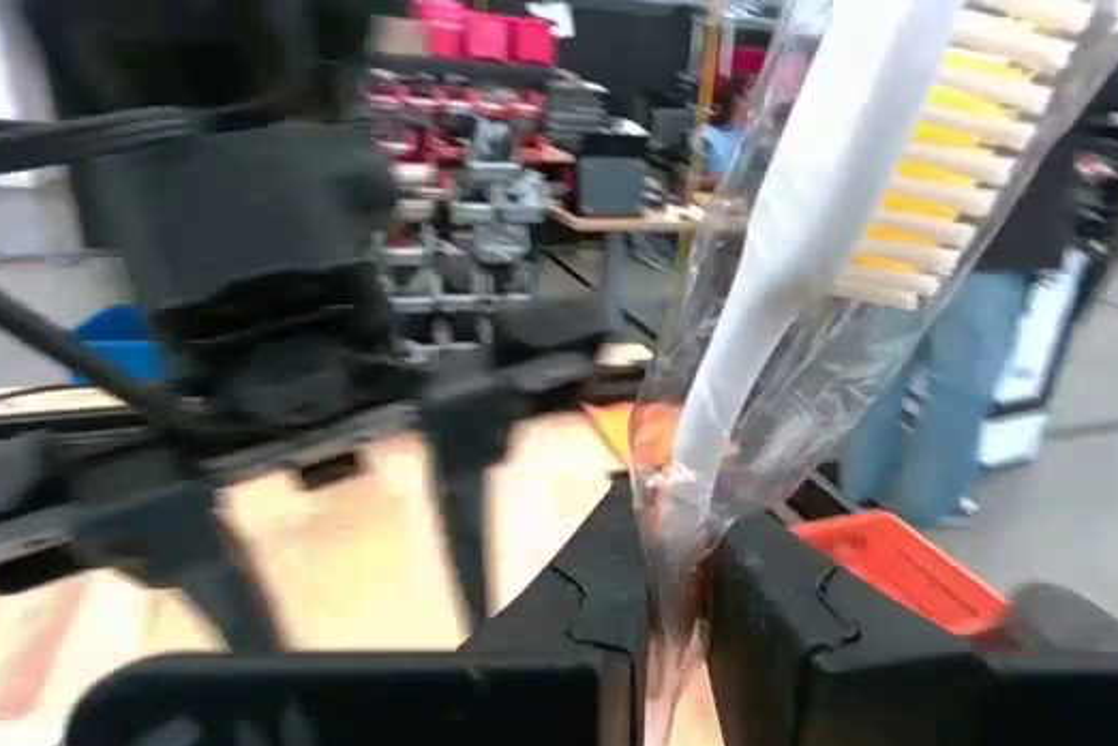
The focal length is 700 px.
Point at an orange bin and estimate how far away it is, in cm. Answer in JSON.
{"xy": [872, 543], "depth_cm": 48.6}
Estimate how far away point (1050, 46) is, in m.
0.066
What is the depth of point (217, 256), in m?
0.142
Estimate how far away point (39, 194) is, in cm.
445.5
